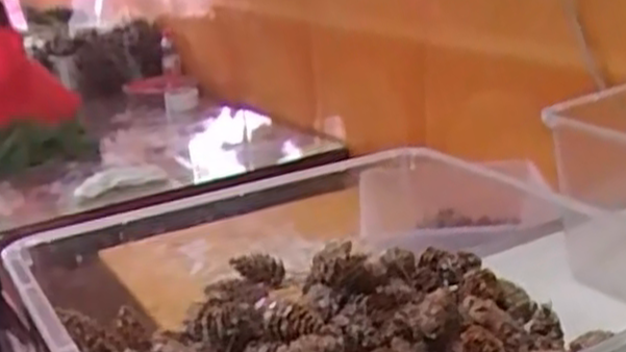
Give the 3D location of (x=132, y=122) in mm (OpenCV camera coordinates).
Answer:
(-513, -151, 2398)

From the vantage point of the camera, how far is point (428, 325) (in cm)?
46.2

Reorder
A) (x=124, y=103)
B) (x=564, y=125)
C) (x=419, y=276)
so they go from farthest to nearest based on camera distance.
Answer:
(x=124, y=103) → (x=564, y=125) → (x=419, y=276)

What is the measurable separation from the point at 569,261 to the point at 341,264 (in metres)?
0.29

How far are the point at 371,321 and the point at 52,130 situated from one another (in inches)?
60.11

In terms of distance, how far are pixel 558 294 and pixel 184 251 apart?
944 millimetres

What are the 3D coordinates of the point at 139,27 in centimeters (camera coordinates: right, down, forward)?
(-50.6, -43.3, 246.5)

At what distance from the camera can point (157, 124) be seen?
2367 mm

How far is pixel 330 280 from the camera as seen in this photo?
520 mm

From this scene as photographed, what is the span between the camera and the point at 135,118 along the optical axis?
233.5cm

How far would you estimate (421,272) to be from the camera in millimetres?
547

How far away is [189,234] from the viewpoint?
1633mm

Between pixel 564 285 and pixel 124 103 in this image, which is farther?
pixel 124 103

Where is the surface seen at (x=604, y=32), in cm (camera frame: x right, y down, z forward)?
(42.5, -20.9, 115.5)

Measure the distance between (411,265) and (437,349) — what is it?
0.324 feet

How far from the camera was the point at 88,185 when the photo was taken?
1741mm

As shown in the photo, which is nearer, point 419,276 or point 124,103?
point 419,276

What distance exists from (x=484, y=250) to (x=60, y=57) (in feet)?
6.41

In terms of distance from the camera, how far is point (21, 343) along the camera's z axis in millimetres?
1852

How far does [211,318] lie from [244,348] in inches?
1.01

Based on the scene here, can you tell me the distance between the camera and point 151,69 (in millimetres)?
2766

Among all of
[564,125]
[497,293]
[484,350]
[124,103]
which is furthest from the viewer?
[124,103]
